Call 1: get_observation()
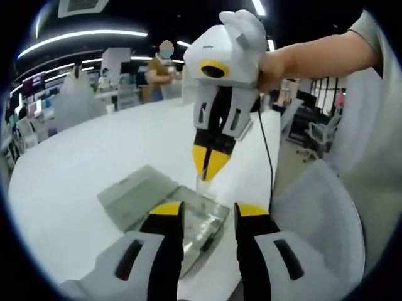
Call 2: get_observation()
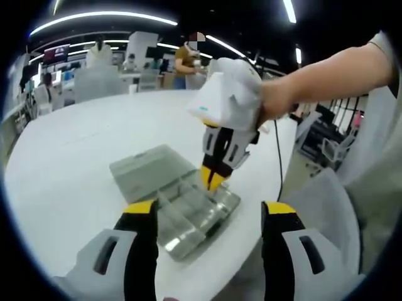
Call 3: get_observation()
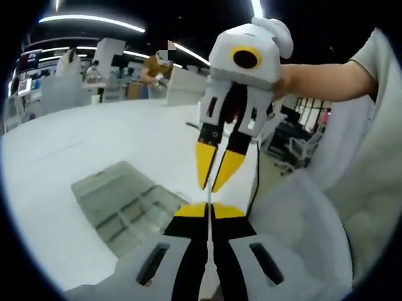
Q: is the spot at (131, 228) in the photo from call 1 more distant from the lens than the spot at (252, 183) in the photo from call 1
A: no
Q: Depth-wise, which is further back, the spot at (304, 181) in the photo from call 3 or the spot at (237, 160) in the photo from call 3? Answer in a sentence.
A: That would be the spot at (304, 181) in the photo from call 3.
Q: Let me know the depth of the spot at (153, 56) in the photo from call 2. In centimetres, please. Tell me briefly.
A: Close to 311.8 centimeters.
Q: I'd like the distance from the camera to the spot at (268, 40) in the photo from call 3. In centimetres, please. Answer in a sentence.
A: Its depth is about 8.1 centimeters.
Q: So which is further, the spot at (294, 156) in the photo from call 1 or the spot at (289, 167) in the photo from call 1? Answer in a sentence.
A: The spot at (294, 156) in the photo from call 1 is the more distant one.
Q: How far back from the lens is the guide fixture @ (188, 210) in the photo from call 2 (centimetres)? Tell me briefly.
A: 24.1 centimeters, roughly.
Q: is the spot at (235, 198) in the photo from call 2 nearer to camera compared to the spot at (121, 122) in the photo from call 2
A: yes
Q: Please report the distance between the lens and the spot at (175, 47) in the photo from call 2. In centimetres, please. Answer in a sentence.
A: That's 339.5 centimeters.
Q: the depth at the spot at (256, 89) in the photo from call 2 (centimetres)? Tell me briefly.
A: About 10.8 centimeters.
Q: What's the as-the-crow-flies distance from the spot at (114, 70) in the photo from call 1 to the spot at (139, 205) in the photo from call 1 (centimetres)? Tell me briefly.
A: Approximately 450.2 centimeters.
